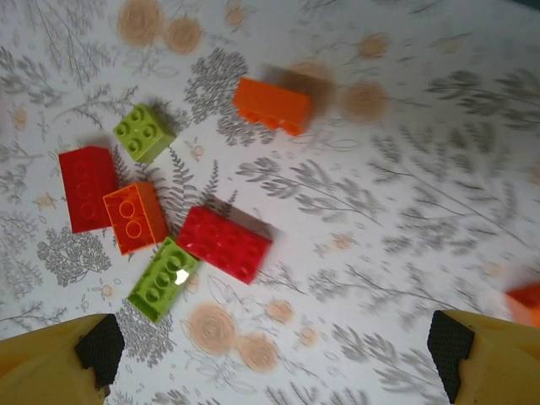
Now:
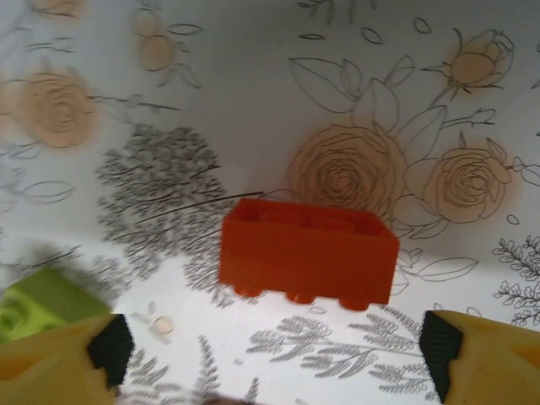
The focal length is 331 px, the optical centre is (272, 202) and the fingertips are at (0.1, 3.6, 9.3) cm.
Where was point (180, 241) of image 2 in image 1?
[219, 107]
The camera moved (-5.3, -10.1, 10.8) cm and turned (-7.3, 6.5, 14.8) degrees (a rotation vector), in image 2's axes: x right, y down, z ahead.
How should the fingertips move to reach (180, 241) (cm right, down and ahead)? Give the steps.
In image 1: (219, 107)
Lens distortion: small
With the camera's turn undone = (219, 107) rotated by (7.3, -6.5, -14.8) degrees = (146, 80)
Disparity in y = 80 - 241 = -161 px
Pixels from centre = 80 - 202 = -122 px
Depth = (focal length * move down - pixels from centre * move ahead) / disparity = (331 * (-10.1) - (-122) * 10.8) / (-161) = (-3343.1 - (-1317.6)) / (-161) = -2025.5 / (-161) = 12.6 cm
Right of the camera = (x - centre x) * depth / focal length = (180 - 272) * 12.6 / 331 = -3.5 cm
Down from the camera = (y - centre y) * depth / focal length = (241 - 202) * 12.6 / 331 = 1.5 cm
From the fingertips = (right, down, depth) - fingertips = (-3.5, 1.5, 12.6) - (0.1, 3.6, 9.3) = (-3.6, -2.1, 3.3) cm
Is that point where the fingertips would close? no
